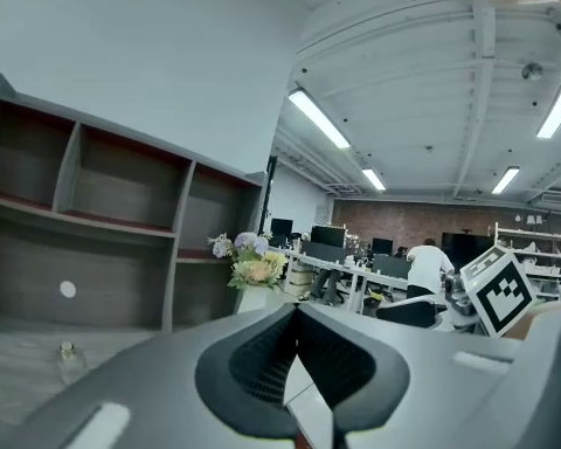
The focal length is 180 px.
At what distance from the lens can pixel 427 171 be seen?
2954 millimetres

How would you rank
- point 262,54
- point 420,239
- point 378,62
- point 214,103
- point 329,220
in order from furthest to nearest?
point 329,220 > point 420,239 > point 378,62 > point 262,54 > point 214,103

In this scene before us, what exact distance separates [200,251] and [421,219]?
518.4 centimetres

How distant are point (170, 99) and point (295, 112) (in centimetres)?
241.1

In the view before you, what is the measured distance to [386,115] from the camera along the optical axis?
1.936 metres

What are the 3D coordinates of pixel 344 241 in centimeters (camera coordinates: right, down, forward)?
(96.6, 26.4, 257.2)

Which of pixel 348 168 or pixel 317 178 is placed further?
pixel 317 178

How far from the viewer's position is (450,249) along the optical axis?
3.149 metres

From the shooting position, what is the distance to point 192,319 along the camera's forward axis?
1.934ft

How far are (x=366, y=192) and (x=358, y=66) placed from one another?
3.898 m

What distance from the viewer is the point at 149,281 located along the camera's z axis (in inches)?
19.19

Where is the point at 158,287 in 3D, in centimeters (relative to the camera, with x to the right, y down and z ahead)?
(-40.1, 20.6, 50.7)

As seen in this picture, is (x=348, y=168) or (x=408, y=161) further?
(x=348, y=168)

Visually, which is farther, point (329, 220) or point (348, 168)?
point (329, 220)

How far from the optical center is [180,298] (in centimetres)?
55.8

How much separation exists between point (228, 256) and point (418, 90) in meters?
2.489

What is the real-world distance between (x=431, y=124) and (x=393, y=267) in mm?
2078

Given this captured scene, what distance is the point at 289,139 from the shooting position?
3.004 metres

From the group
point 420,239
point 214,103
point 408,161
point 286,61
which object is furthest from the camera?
point 420,239

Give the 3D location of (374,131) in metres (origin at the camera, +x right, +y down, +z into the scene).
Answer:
(1.484, -1.485, 2.372)

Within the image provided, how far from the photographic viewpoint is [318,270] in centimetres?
339.5

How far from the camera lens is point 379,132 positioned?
2.361 m

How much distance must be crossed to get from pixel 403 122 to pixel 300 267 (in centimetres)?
288.6
